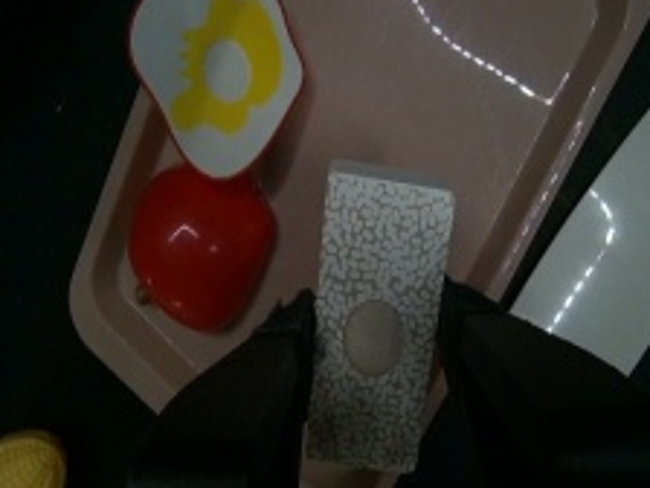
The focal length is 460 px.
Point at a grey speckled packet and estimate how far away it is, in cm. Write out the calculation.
Pixel: (375, 312)
Endpoints: (318, 311), (433, 322)
Size in pixels = √((433 - 318)² + (322 - 311)²) = 116 px
True size ≈ 3.3 cm
Depth = focal length · true size / size in pixels = 460 · 3.3 / 116 = 13.1 cm
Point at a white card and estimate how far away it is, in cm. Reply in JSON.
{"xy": [625, 219], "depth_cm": 20.2}
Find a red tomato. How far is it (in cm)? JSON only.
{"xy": [198, 236], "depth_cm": 17.9}
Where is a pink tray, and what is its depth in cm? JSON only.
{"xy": [474, 56], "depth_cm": 19.8}
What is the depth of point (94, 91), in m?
0.210
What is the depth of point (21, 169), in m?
0.217
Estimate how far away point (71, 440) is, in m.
0.232
